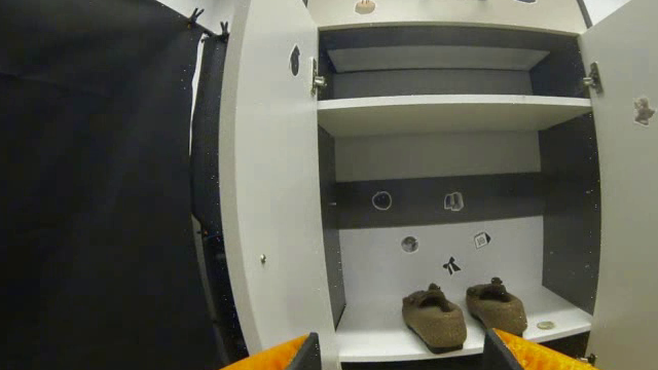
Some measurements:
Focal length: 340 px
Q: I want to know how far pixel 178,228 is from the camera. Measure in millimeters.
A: 1005mm
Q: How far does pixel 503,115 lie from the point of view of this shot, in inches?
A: 20in
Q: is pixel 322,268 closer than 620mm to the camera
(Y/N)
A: Y
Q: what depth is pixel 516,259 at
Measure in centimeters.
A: 67cm
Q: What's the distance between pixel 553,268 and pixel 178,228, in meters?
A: 1.08m
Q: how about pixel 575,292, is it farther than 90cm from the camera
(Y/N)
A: N
